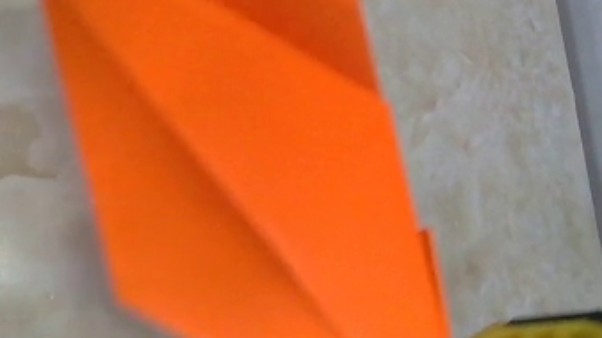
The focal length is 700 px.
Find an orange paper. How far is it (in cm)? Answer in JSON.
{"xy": [232, 120], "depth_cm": 19.7}
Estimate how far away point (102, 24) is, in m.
0.189
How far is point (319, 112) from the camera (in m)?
0.197
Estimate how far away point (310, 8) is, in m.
0.203
